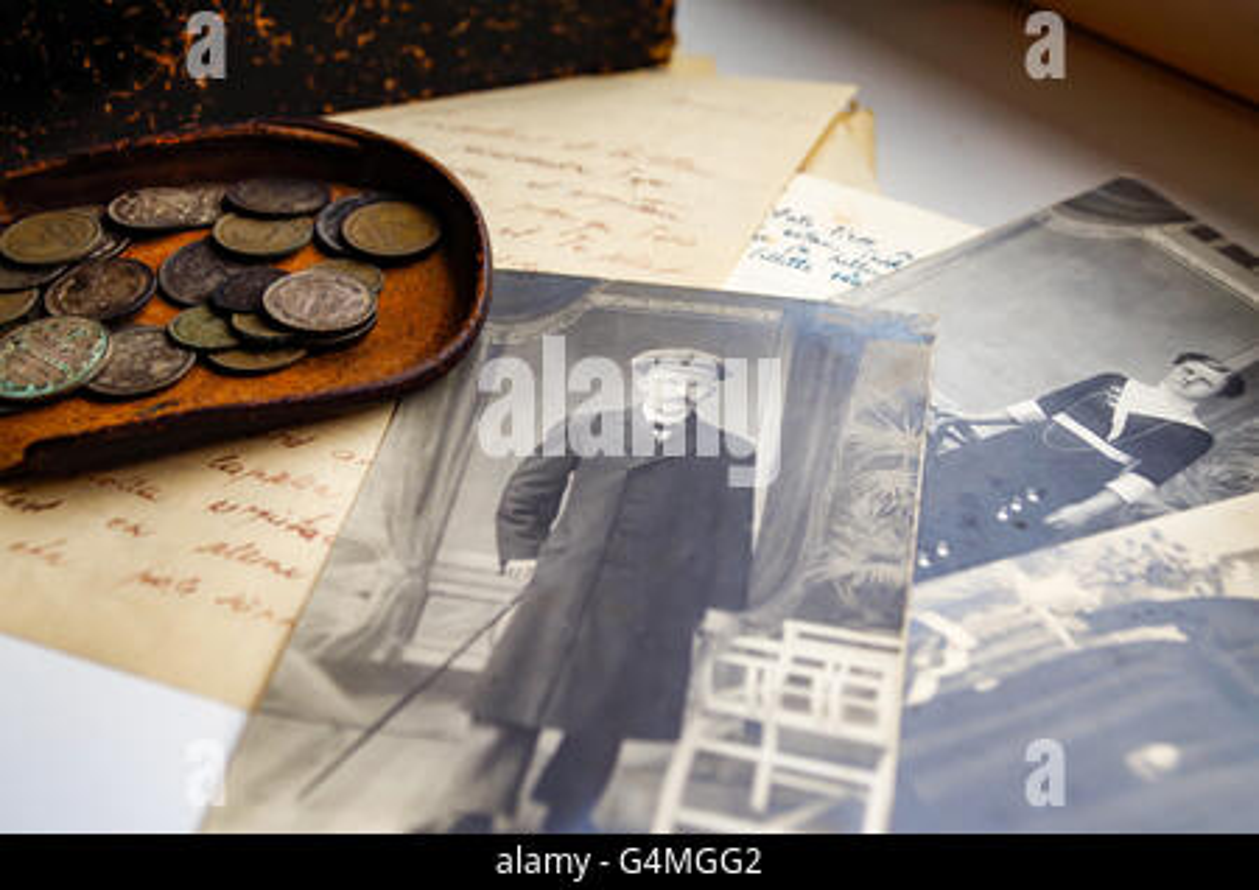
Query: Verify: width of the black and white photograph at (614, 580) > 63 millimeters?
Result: yes
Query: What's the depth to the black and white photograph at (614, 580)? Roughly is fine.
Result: The depth is 267 millimeters.
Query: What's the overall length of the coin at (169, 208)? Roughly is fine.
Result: I'd guess 21 millimeters.
